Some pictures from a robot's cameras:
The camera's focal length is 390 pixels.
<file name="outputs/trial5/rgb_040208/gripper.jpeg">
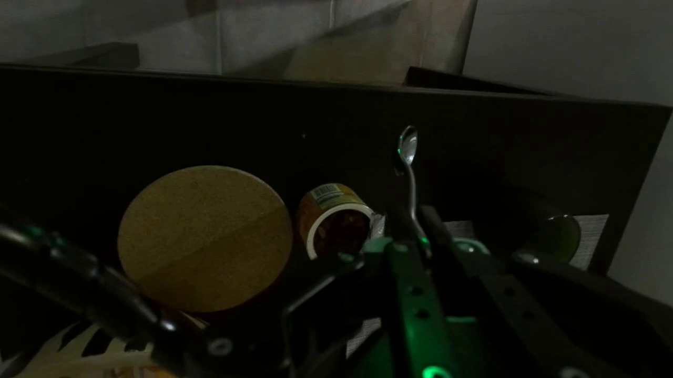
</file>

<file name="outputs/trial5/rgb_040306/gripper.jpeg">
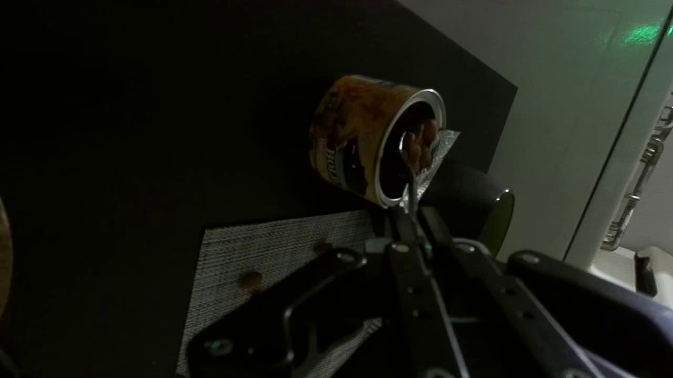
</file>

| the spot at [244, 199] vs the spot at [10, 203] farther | the spot at [244, 199] |
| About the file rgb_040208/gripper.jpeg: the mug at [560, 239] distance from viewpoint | 0.454 meters |
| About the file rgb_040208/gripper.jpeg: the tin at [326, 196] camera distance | 0.421 meters |
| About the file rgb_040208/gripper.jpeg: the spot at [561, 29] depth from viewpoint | 0.901 meters |
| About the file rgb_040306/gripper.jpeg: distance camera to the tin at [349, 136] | 0.235 meters |
